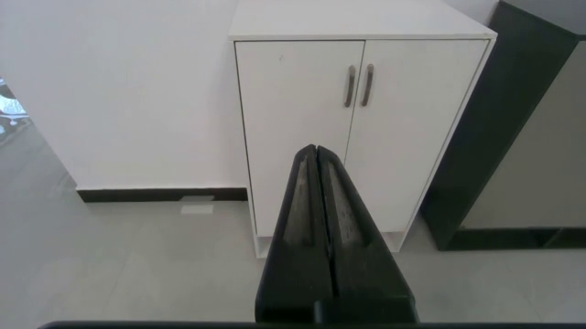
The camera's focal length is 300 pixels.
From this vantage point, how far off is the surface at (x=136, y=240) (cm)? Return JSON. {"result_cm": 122.5}
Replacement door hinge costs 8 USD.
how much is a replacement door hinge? 8 USD
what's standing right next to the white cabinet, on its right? a dark-framed unit with a greyish panel
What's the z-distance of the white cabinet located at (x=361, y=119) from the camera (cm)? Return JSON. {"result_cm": 76.4}
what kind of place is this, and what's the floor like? It's an indoor room with a smooth grey floor.
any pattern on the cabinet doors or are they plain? The doors are plain white with no pattern.
